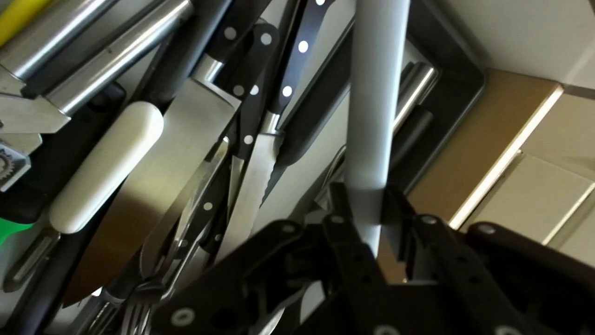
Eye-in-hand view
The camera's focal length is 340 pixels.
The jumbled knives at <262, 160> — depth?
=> Approximately 10.9 inches
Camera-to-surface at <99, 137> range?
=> Approximately 8.8 inches
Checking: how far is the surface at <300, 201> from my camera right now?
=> Approximately 13.0 inches
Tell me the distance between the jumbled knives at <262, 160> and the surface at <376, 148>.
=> Approximately 5.6 inches
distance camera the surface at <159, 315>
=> Approximately 3.2 inches
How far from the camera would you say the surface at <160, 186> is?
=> Approximately 9.7 inches
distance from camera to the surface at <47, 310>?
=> Approximately 10.6 inches
